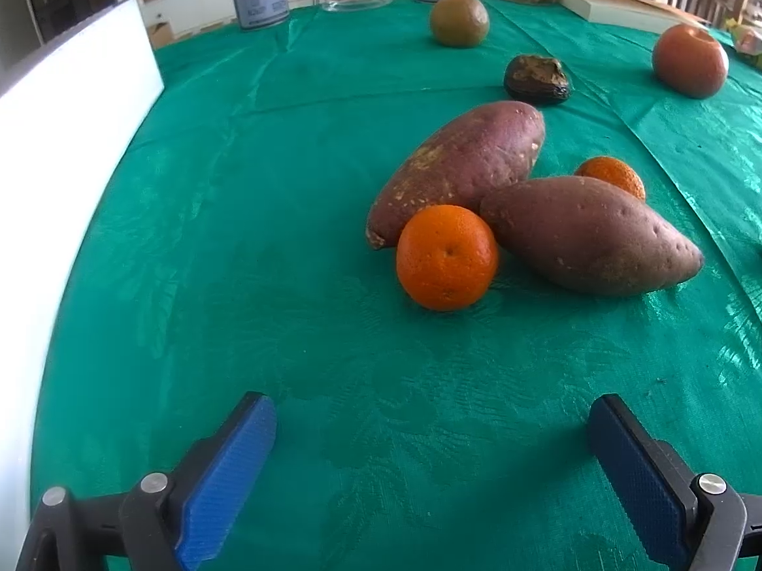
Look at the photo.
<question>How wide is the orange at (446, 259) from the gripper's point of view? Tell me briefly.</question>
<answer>About 31 mm.</answer>
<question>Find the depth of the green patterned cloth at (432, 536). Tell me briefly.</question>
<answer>93 mm from the camera.</answer>
